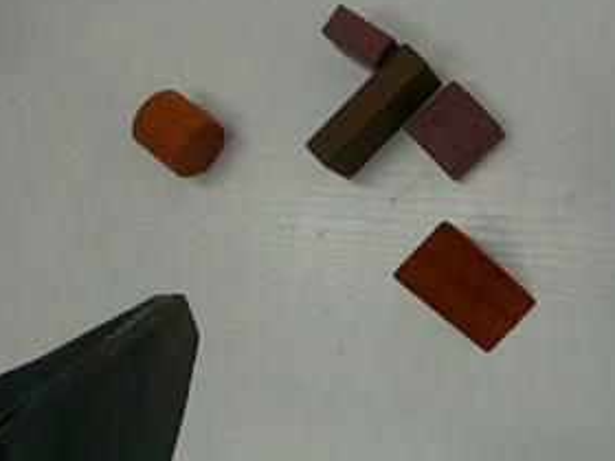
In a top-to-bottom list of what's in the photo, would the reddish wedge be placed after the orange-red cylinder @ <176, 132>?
Yes.
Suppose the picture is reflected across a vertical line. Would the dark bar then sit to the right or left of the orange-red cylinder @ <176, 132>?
Left.
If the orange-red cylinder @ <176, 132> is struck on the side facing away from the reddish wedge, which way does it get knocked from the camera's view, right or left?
Right.
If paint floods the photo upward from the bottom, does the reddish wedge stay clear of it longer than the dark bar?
No.
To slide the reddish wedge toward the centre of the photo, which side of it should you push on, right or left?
Right.
